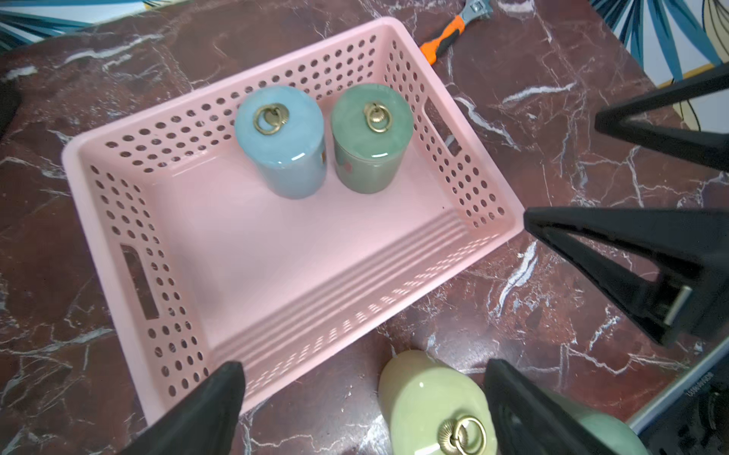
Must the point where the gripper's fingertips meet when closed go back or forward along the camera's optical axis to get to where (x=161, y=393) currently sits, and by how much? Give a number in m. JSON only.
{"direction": "forward", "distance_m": 0.089}

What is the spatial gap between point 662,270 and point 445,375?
5.64 inches

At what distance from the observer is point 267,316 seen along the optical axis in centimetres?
27.5

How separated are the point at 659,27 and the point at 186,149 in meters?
0.733

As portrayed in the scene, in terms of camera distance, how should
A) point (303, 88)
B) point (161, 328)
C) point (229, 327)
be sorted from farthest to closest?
1. point (303, 88)
2. point (229, 327)
3. point (161, 328)

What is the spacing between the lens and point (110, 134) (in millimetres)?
227

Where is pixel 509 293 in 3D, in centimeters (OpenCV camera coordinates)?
(17.5, 7.6, 30.6)

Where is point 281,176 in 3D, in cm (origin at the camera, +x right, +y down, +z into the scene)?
(-7.9, -4.4, 24.6)

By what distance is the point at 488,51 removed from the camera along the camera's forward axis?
0.391 m

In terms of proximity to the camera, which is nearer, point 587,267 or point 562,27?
point 587,267

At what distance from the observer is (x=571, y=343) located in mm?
298

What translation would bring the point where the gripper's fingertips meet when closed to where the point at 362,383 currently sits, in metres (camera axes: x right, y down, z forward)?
(-0.002, 0.105, 0.175)

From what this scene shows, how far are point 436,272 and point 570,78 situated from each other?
1.267ft

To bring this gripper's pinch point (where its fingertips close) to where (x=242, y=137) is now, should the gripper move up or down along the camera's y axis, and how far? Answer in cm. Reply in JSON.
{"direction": "up", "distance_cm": 12.4}

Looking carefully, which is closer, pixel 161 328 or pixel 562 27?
pixel 161 328

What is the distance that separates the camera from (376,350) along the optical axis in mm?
279

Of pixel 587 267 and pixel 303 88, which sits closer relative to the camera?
pixel 587 267

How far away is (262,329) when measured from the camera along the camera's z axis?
27.1 centimetres

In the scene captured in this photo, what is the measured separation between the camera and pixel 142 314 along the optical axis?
0.662 ft

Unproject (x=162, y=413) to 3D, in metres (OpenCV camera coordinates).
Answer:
(-0.142, 0.124, 0.180)

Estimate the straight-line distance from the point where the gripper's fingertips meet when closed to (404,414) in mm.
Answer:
127

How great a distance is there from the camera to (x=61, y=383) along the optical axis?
247mm

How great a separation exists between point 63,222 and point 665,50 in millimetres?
890

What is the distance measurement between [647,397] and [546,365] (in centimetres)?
12.1

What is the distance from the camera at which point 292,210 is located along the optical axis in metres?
0.304

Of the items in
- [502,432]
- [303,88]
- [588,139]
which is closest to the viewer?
[502,432]

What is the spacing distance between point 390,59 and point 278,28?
0.183 metres
